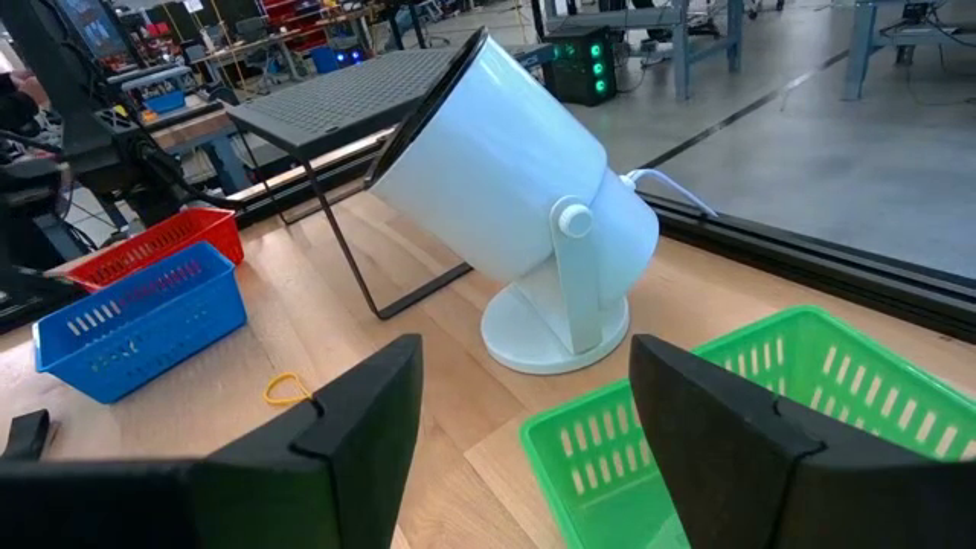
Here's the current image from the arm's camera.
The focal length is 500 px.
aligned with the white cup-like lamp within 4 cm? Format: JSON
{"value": true}
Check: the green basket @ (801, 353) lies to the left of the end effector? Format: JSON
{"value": false}
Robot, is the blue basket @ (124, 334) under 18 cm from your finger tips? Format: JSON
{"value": false}
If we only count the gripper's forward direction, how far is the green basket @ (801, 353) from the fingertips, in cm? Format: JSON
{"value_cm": 11}
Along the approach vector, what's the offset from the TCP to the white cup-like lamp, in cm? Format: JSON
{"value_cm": 14}
